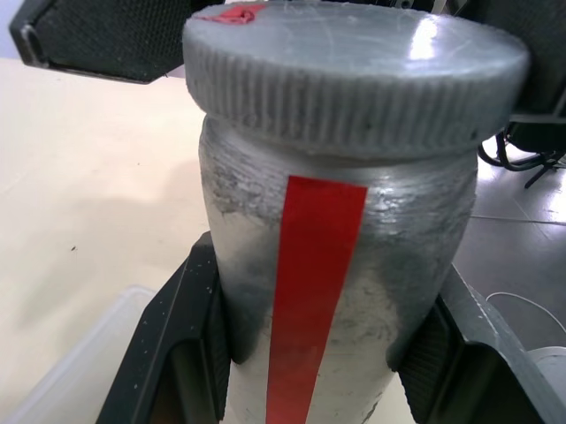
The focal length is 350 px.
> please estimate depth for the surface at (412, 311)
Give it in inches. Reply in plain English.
The distance from the camera to the surface at (412, 311) comes out to 2.4 in.
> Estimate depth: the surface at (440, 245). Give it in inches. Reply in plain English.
The surface at (440, 245) has a depth from the camera of 2.2 in.
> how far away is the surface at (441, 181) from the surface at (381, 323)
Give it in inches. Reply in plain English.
The segment joining the surface at (381, 323) and the surface at (441, 181) has a length of 1.0 in.
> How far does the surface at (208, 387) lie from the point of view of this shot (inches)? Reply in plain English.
The estimated depth of the surface at (208, 387) from the camera is 2.6 in.
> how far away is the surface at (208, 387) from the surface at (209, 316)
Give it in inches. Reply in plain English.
The distance from the surface at (209, 316) to the surface at (208, 387) is 0.6 in.
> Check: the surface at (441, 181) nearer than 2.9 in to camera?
yes
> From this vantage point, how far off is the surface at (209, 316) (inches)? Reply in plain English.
The distance from the camera to the surface at (209, 316) is 2.5 in.
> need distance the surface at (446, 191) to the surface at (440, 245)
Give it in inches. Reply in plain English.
The segment joining the surface at (446, 191) and the surface at (440, 245) has a length of 0.3 in.
